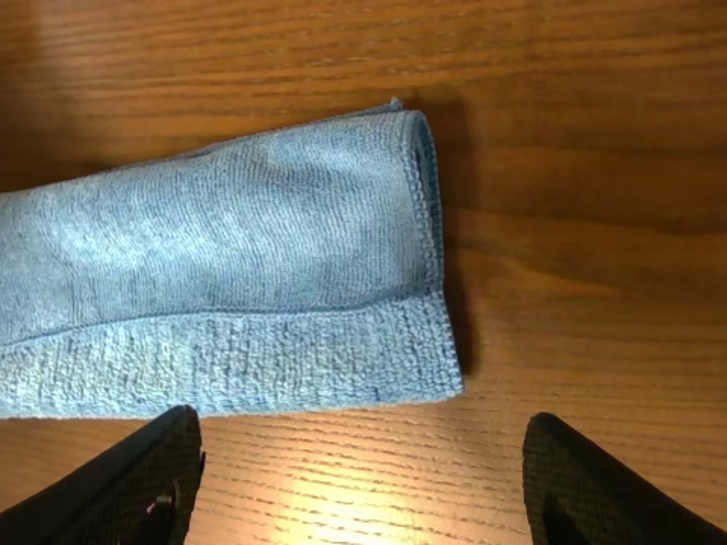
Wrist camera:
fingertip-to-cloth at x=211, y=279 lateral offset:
left 2 in
